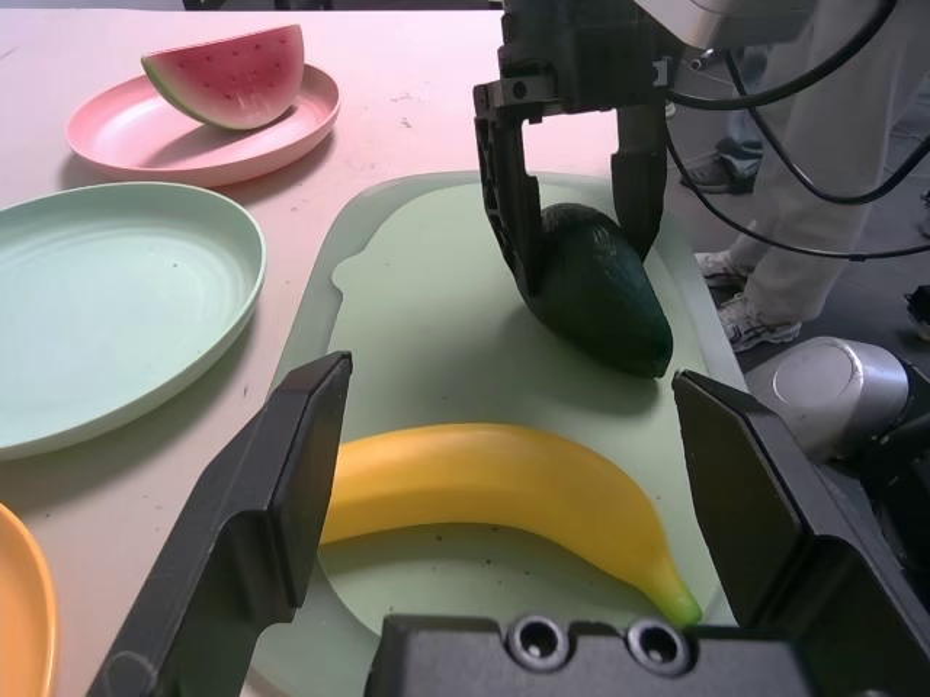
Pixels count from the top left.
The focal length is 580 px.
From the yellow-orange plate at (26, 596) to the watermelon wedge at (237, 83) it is 372 mm.
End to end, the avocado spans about 73 mm.
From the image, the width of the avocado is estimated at 52 mm.
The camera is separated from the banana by 205 mm.
